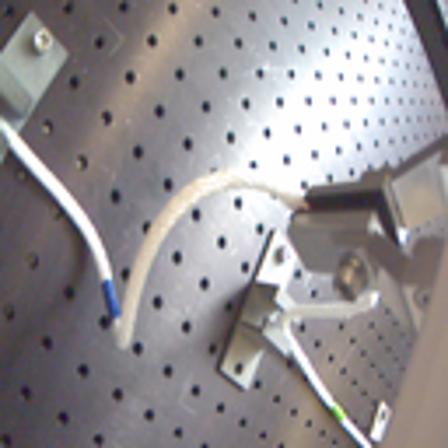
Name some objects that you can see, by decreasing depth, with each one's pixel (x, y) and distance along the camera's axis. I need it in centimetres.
white cable: [344, 421]; 33.4 cm
metal bracket: [246, 348]; 26.2 cm
metal bracket: [33, 57]; 17.5 cm
white cable: [12, 138]; 16.7 cm

